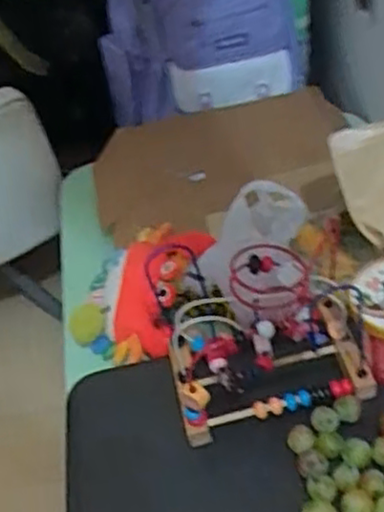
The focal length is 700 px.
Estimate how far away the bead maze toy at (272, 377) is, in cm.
77.8
